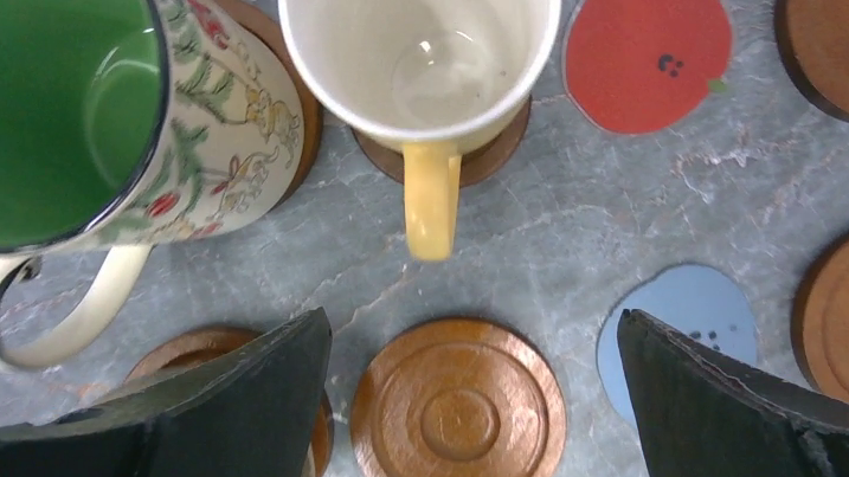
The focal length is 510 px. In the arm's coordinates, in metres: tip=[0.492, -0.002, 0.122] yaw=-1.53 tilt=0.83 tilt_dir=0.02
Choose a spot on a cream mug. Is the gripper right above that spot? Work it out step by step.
Cream mug: pixel (419, 50)
Where the gripper would land: (469, 282)
Gap right in the picture ≈ -0.024 m
Gap up in the picture ≈ 0.110 m
Picture right, in the arm's axes = (cos(yaw), sin(yaw)) = (cos(-1.53), sin(-1.53)) = (0.041, -0.999)
Picture up, in the arm's axes = (-sin(yaw), cos(yaw)) = (0.999, 0.041)
Move = gap right × picture right + gap up × picture up = -0.024 × (0.041, -0.999) + 0.110 × (0.999, 0.041) = (0.109, 0.028) m
Goal = tip + move = (0.492, -0.002) + (0.109, 0.028) = (0.601, 0.026) m
Distance to move = √(0.109² + 0.028²) = 0.113 m
Lined up (within 0.02 m)? 0.113 ≥ 0.02, so no
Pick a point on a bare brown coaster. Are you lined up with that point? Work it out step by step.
Bare brown coaster: pixel (457, 407)
Where the gripper would land: (469, 282)
Gap right in the picture ≈ -0.007 m
Gap up in the picture ≈ -0.064 m
Picture right, in the arm's axes = (cos(yaw), sin(yaw)) = (cos(-1.53), sin(-1.53)) = (0.041, -0.999)
Picture up, in the arm's axes = (-sin(yaw), cos(yaw)) = (0.999, 0.041)
Move = gap right × picture right + gap up × picture up = -0.007 × (0.041, -0.999) + (-0.064) × (0.999, 0.041) = (-0.064, 0.004) m
Goal = tip + move = (0.492, -0.002) + (-0.064, 0.004) = (0.428, 0.002) m
Distance to move = √((-0.064)² + 0.004²) = 0.064 m
Lined up (within 0.02 m)? 0.064 ≥ 0.02, so no
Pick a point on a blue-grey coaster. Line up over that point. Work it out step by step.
Blue-grey coaster: pixel (692, 296)
Where the gripper would land: (469, 282)
Gap right in the picture ≈ 0.113 m
Gap up in the picture ≈ -0.008 m
Picture right, in the arm's axes = (cos(yaw), sin(yaw)) = (cos(-1.53), sin(-1.53)) = (0.041, -0.999)
Picture up, in the arm's axes = (-sin(yaw), cos(yaw)) = (0.999, 0.041)
Move = gap right × picture right + gap up × picture up = 0.113 × (0.041, -0.999) + (-0.008) × (0.999, 0.041) = (-0.003, -0.113) m
Goal = tip + move = (0.492, -0.002) + (-0.003, -0.113) = (0.489, -0.115) m
Distance to move = √((-0.003)² + (-0.113)²) = 0.113 m
Lined up already (within 0.02 m)? 0.113 ≥ 0.02, so no
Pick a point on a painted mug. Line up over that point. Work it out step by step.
Painted mug: pixel (140, 117)
Where the gripper would land: (469, 282)
Gap right in the picture ≈ -0.150 m
Gap up in the picture ≈ 0.078 m
Picture right, in the arm's axes = (cos(yaw), sin(yaw)) = (cos(-1.53), sin(-1.53)) = (0.041, -0.999)
Picture up, in the arm's axes = (-sin(yaw), cos(yaw)) = (0.999, 0.041)
Move = gap right × picture right + gap up × picture up = -0.150 × (0.041, -0.999) + 0.078 × (0.999, 0.041) = (0.072, 0.153) m
Goal = tip + move = (0.492, -0.002) + (0.072, 0.153) = (0.564, 0.151) m
Distance to move = √(0.072² + 0.153²) = 0.169 m
Lined up already (within 0.02 m)? 0.169 ≥ 0.02, so no
